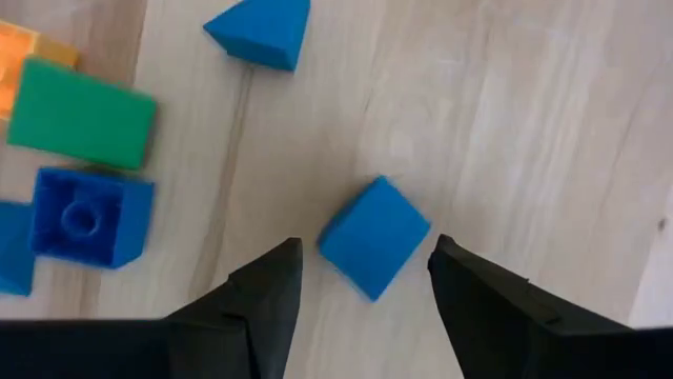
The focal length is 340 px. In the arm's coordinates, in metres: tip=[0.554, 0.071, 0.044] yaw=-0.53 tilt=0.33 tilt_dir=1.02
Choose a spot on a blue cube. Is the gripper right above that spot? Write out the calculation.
Blue cube: at (373, 237)
Going straight down, the gripper lands at: (364, 238)
Offset right in the picture ≈ 0.004 m
Offset up in the picture ≈ 0.000 m
Picture right, in the arm's axes = (cos(yaw), sin(yaw)) = (cos(-0.53), sin(-0.53)) = (0.863, -0.506)
Picture up, in the arm's axes = (-sin(yaw), cos(yaw)) = (0.506, 0.863)
Move = offset right · picture right + offset up · picture up = 0.004 · (0.863, -0.506) + 0.000 · (0.506, 0.863) = (0.003, -0.002) m
Target = tip + move = (0.554, 0.071) + (0.003, -0.002) = (0.557, 0.069) m
Distance to move = √(0.003² + (-0.002)²) = 0.004 m
Lined up (within 0.02 m)? 0.004 < 0.02, so yes
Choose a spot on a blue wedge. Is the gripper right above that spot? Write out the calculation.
Blue wedge: at (264, 33)
Going straight down, the gripper lands at: (364, 238)
Offset right in the picture ≈ -0.036 m
Offset up in the picture ≈ 0.072 m
Picture right, in the arm's axes = (cos(yaw), sin(yaw)) = (cos(-0.53), sin(-0.53)) = (0.863, -0.506)
Picture up, in the arm's axes = (-sin(yaw), cos(yaw)) = (0.506, 0.863)
Move = offset right · picture right + offset up · picture up = -0.036 · (0.863, -0.506) + 0.072 · (0.506, 0.863) = (0.005, 0.080) m
Target = tip + move = (0.554, 0.071) + (0.005, 0.080) = (0.559, 0.151) m
Distance to move = √(0.005² + 0.080²) = 0.080 m
Lined up (within 0.02 m)? 0.080 ≥ 0.02, so no
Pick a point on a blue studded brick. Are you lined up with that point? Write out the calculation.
Blue studded brick: at (89, 215)
Going straight down, the gripper lands at: (364, 238)
Offset right in the picture ≈ -0.102 m
Offset up in the picture ≈ 0.008 m
Picture right, in the arm's axes = (cos(yaw), sin(yaw)) = (cos(-0.53), sin(-0.53)) = (0.863, -0.506)
Picture up, in the arm's axes = (-sin(yaw), cos(yaw)) = (0.506, 0.863)
Move = offset right · picture right + offset up · picture up = -0.102 · (0.863, -0.506) + 0.008 · (0.506, 0.863) = (-0.084, 0.059) m
Target = tip + move = (0.554, 0.071) + (-0.084, 0.059) = (0.470, 0.130) m
Distance to move = √((-0.084)² + 0.059²) = 0.103 m
Lined up (within 0.02 m)? 0.103 ≥ 0.02, so no
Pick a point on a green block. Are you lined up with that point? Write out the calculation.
Green block: at (79, 114)
Going straight down, the gripper lands at: (364, 238)
Offset right in the picture ≈ -0.100 m
Offset up in the picture ≈ 0.044 m
Picture right, in the arm's axes = (cos(yaw), sin(yaw)) = (cos(-0.53), sin(-0.53)) = (0.863, -0.506)
Picture up, in the arm's axes = (-sin(yaw), cos(yaw)) = (0.506, 0.863)
Move = offset right · picture right + offset up · picture up = -0.100 · (0.863, -0.506) + 0.044 · (0.506, 0.863) = (-0.064, 0.089) m
Target = tip + move = (0.554, 0.071) + (-0.064, 0.089) = (0.490, 0.160) m
Distance to move = √((-0.064)² + 0.089²) = 0.110 m
Lined up (within 0.02 m)? 0.110 ≥ 0.02, so no
